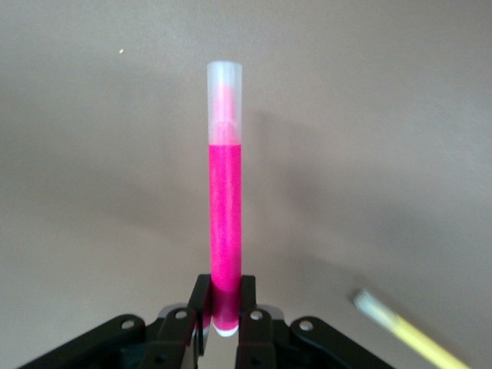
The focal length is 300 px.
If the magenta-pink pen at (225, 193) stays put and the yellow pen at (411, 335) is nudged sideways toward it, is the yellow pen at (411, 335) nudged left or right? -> left
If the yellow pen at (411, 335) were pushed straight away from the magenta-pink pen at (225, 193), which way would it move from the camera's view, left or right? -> right
